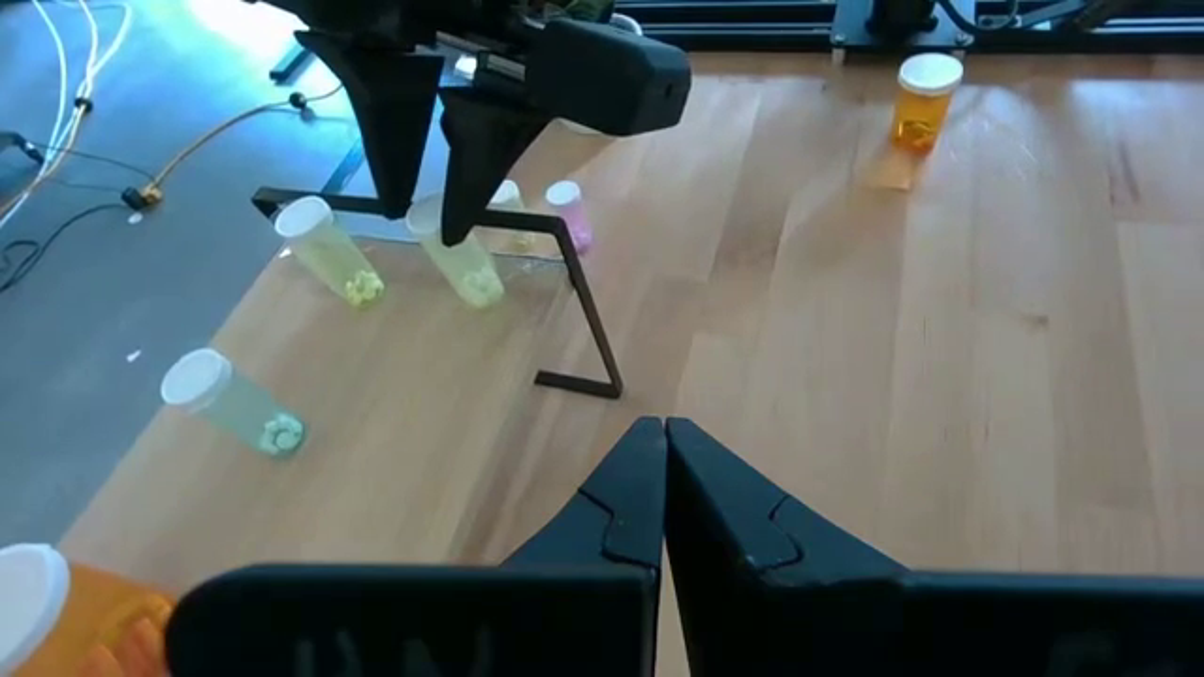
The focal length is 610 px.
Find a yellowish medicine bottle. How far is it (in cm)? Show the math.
Location: (930, 72)
Endpoints: (900, 91), (947, 110)
Size in the image = √((947 - 900)² + (110 - 91)²) = 51 px
Real size ≈ 4.0 cm
Depth = focal length × real size / size in the image = 610 × 4.0 / 51 = 47.8 cm
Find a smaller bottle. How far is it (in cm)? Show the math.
Location: (202, 386)
Endpoints: (171, 367), (303, 435)
Size in the image = √((303 - 171)² + (435 - 367)²) = 148 px
Real size ≈ 6.4 cm
Depth = focal length × real size / size in the image = 610 × 6.4 / 148 = 26.4 cm
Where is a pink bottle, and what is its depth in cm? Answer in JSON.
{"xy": [561, 196], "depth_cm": 48.4}
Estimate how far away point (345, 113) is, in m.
2.311
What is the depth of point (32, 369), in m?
1.852
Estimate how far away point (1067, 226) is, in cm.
45.2
